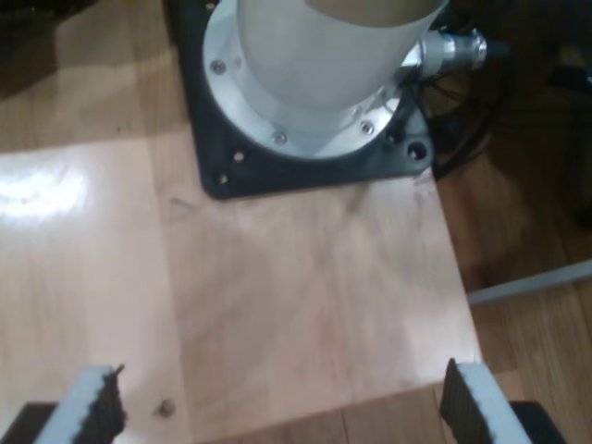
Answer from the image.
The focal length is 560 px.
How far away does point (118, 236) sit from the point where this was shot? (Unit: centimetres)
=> approximately 30.5 cm
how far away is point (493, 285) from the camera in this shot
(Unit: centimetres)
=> approximately 119.4 cm
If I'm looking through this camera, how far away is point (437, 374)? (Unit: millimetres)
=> approximately 321 mm
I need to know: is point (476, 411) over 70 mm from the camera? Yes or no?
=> yes
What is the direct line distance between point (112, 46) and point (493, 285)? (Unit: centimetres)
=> approximately 103.4 cm
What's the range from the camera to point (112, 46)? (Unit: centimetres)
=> approximately 33.0 cm
